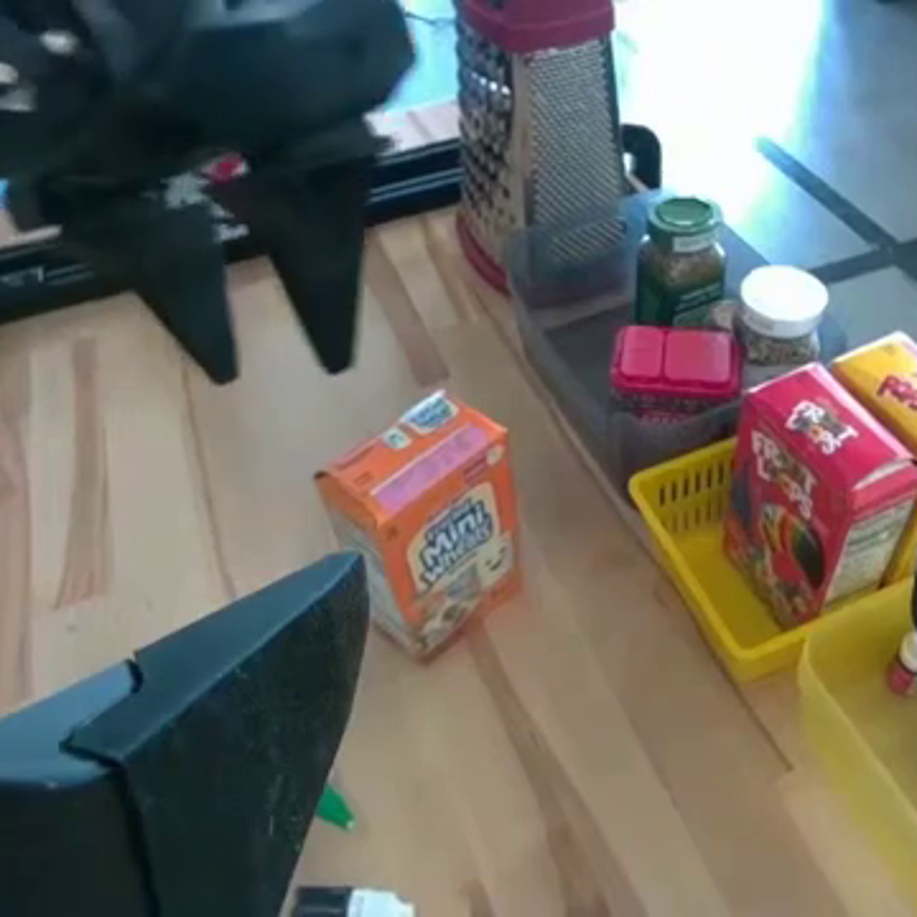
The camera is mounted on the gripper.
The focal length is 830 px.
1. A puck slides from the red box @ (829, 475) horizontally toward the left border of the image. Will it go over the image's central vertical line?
yes
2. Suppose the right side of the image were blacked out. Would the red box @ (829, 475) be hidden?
yes
